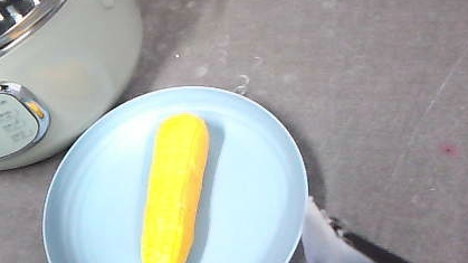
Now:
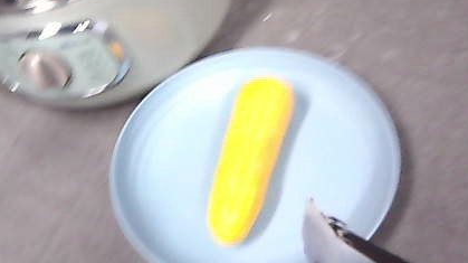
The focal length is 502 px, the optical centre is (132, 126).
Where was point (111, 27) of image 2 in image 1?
[25, 85]
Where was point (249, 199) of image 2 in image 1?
[178, 237]
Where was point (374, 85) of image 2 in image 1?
[281, 108]
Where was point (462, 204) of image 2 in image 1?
[374, 210]
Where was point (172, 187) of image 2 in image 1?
[106, 236]
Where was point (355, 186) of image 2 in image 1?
[276, 207]
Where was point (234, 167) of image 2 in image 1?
[160, 207]
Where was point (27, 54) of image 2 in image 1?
out of view
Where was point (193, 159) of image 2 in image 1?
[124, 204]
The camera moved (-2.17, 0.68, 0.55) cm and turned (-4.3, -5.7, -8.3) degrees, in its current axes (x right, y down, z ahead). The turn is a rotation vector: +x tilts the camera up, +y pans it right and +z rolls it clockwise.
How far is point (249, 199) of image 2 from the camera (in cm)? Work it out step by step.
In image 1: (178, 237)
Lens distortion: small
With the camera's turn undone = (178, 237) rotated by (4.3, 5.7, 8.3) degrees = (214, 208)
Shift in x = 214 - 249 = -35 px
Pixels from centre = 214 - 132 = 82 px
Depth = (focal length * move right - pixels from centre * move ahead) / shift = (502 * (-2.17) - 82 * 0.55) / (-35) = (-1089.34 - 45.1) / (-35) = -1134.44 / (-35) = 32.4 cm
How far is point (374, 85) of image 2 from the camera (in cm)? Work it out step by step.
In image 1: (281, 108)
Lens distortion: small
With the camera's turn undone = (281, 108) rotated by (4.3, 5.7, 8.3) degrees = (342, 95)
Shift in x = 342 - 374 = -32 px
Pixels from centre = 342 - 132 = 210 px
Depth = (focal length * move right - pixels from centre * move ahead) / shift = (502 * (-2.17) - 210 * 0.55) / (-32) = (-1089.34 - 115.5) / (-32) = -1204.84 / (-32) = 37.7 cm
